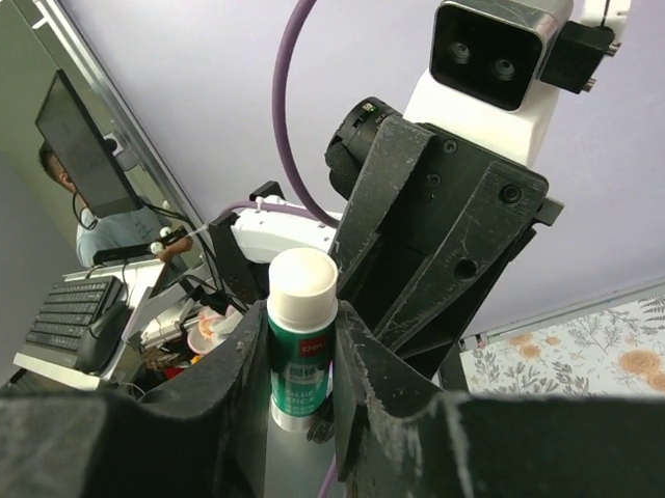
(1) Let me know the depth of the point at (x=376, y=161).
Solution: ~18.6cm.
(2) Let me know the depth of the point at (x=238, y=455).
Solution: ~7.5cm.
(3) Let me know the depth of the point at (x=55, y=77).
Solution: ~57.2cm.
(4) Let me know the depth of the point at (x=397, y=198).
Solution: ~19.1cm.
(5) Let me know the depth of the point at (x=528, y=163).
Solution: ~19.0cm.
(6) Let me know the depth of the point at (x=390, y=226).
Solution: ~20.2cm.
